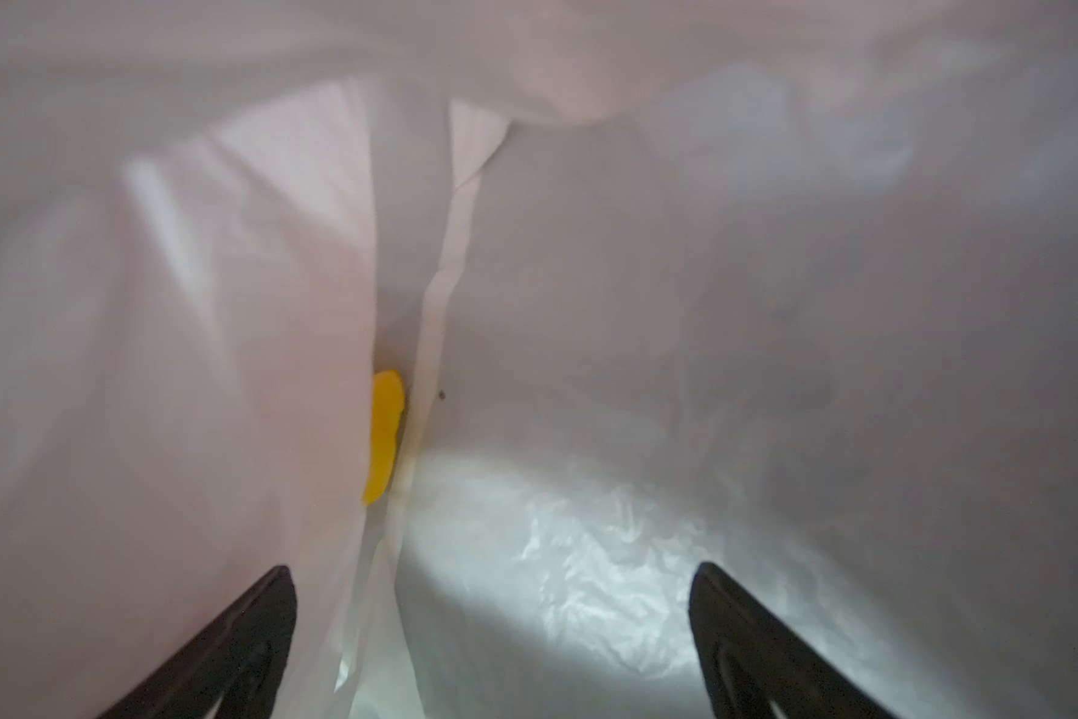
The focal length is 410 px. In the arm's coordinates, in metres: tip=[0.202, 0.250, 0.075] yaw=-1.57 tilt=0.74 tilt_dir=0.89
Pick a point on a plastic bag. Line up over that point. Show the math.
Plastic bag: at (732, 317)
Where the gripper would land: (583, 502)
Gap right in the image ≈ 0.045 m
Gap up in the image ≈ 0.060 m
Image right, in the arm's axes = (cos(yaw), sin(yaw)) = (cos(-1.57), sin(-1.57)) = (0.001, -1.000)
Image up, in the arm's axes = (-sin(yaw), cos(yaw)) = (1.000, 0.001)
Move = gap right × image right + gap up × image up = 0.045 × (0.001, -1.000) + 0.060 × (1.000, 0.001) = (0.060, -0.045) m
Goal = tip + move = (0.202, 0.250) + (0.060, -0.045) = (0.262, 0.205) m
Length of the move = √(0.060² + (-0.045)²) = 0.075 m
Already lined up (within 0.02 m)? 0.075 ≥ 0.02, so no
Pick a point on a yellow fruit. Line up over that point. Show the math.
Yellow fruit: at (383, 435)
Where the gripper would land: (583, 502)
Gap right in the image ≈ -0.094 m
Gap up in the image ≈ 0.013 m
Image right, in the arm's axes = (cos(yaw), sin(yaw)) = (cos(-1.57), sin(-1.57)) = (0.001, -1.000)
Image up, in the arm's axes = (-sin(yaw), cos(yaw)) = (1.000, 0.001)
Move = gap right × image right + gap up × image up = -0.094 × (0.001, -1.000) + 0.013 × (1.000, 0.001) = (0.013, 0.094) m
Goal = tip + move = (0.202, 0.250) + (0.013, 0.094) = (0.215, 0.344) m
Length of the move = √(0.013² + 0.094²) = 0.095 m
Already lined up (within 0.02 m)? 0.095 ≥ 0.02, so no
